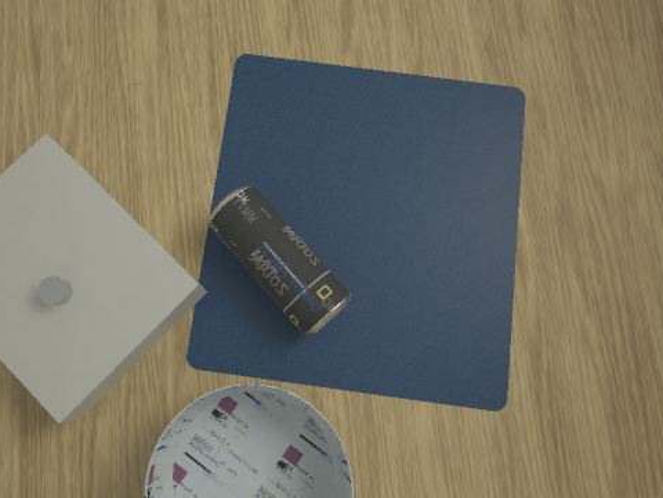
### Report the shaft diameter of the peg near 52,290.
Around 2 cm

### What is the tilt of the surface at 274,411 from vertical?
Around 90°

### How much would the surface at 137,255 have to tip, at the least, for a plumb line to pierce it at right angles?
Around 0°

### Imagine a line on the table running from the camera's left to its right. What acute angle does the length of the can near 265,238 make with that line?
Around 48°

